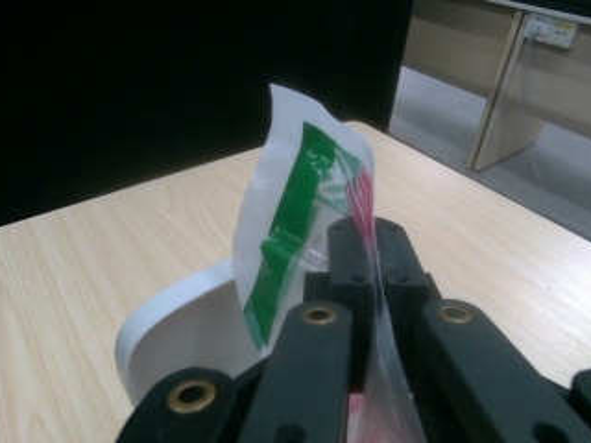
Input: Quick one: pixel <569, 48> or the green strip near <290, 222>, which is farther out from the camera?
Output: Pixel <569, 48> is further away.
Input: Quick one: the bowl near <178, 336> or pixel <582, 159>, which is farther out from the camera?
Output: Pixel <582, 159> is further away.
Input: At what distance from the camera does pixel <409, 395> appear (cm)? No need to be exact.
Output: It's roughly 7 centimetres from the lens.
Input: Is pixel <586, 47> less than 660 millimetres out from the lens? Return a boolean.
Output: False
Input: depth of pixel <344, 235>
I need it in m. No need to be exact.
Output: Its depth is about 0.10 metres.
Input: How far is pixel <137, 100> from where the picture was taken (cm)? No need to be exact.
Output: About 61 centimetres from the camera.
